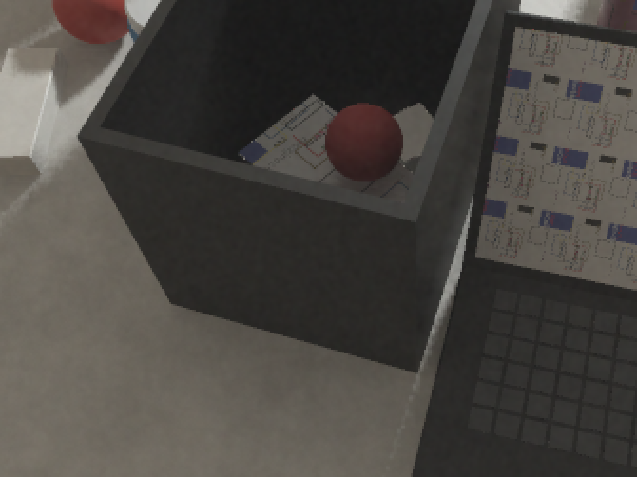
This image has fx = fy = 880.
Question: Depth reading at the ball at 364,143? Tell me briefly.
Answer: Roughly 0.612 m from the viewpoint.

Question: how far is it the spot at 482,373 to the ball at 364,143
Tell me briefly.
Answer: Looks like 0.187 m.

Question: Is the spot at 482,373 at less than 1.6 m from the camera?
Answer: Yes

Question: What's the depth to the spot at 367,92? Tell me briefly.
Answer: About 0.786 m from the camera.

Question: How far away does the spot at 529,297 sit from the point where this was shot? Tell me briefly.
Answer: The depth is 0.660 m.

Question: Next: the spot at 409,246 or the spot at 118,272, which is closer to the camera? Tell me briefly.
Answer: The spot at 409,246 is in front.

